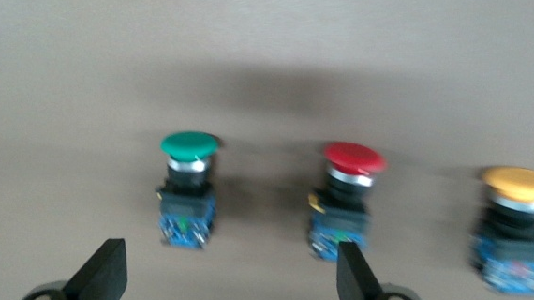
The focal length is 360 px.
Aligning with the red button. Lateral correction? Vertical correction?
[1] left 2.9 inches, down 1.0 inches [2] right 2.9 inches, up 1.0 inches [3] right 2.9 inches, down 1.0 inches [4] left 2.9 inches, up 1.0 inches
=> [2] right 2.9 inches, up 1.0 inches
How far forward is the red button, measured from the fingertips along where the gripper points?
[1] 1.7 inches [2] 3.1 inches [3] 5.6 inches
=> [2] 3.1 inches
